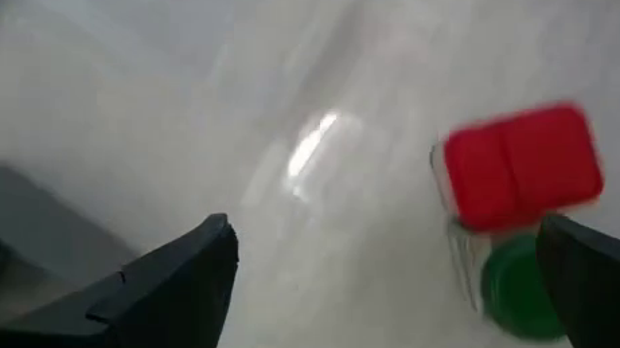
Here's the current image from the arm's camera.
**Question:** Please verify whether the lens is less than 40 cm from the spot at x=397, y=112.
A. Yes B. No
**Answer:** A

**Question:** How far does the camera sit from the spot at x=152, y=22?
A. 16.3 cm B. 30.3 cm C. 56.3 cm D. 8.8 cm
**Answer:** B

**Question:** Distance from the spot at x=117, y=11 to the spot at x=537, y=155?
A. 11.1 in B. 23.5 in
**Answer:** A

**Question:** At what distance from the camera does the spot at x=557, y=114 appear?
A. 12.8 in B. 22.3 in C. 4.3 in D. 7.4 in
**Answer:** D

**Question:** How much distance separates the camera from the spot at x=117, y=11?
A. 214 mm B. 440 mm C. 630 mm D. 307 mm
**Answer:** D

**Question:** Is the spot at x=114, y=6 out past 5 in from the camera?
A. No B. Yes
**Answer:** B

